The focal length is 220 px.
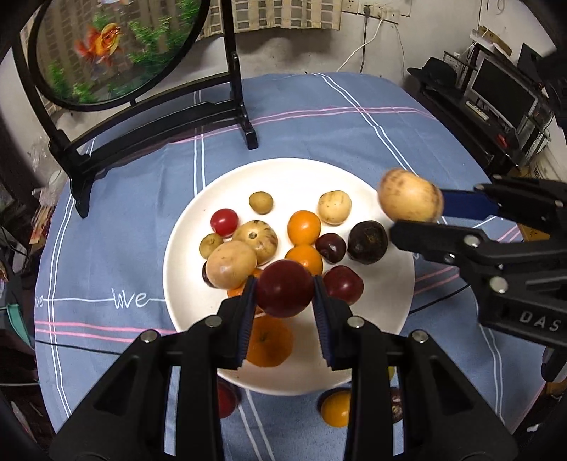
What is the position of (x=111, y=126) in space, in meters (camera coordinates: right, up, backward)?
(-0.281, 0.162, -0.244)

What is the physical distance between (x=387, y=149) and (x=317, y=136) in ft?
0.385

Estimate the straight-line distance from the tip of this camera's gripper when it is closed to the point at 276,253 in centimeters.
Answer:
9.9

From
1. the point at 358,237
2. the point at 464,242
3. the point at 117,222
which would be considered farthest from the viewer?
the point at 117,222

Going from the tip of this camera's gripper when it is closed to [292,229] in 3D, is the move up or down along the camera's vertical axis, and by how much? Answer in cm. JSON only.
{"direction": "up", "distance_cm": 3.0}

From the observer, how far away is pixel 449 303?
0.631 ft

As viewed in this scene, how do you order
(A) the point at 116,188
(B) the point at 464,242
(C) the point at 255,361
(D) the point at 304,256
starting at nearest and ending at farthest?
(B) the point at 464,242
(C) the point at 255,361
(D) the point at 304,256
(A) the point at 116,188

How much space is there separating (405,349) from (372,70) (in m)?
1.266

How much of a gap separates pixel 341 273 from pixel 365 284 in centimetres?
4.7

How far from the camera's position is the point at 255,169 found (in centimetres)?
25.8

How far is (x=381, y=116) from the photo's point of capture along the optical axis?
0.355 meters

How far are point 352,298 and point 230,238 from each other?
0.456ft

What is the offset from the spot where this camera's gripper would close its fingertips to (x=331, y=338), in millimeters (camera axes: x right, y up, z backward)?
(18, -8, 58)

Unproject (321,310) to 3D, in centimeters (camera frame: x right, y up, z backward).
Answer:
(1.7, -3.9, -9.2)

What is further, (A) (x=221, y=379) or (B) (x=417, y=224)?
(A) (x=221, y=379)

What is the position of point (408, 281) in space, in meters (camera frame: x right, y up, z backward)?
(0.125, -0.056, -0.186)

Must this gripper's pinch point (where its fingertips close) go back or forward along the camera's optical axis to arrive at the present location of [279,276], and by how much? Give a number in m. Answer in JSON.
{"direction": "back", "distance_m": 0.027}

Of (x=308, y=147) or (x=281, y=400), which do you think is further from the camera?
(x=308, y=147)

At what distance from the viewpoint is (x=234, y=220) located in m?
0.228

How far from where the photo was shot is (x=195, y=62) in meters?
0.687

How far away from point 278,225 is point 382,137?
9.60 inches

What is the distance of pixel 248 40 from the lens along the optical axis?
2.190 ft

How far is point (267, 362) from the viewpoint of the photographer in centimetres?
14.9

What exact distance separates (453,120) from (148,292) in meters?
1.200

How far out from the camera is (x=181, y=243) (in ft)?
0.703

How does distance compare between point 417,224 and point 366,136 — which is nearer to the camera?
point 417,224

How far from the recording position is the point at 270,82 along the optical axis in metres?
0.429
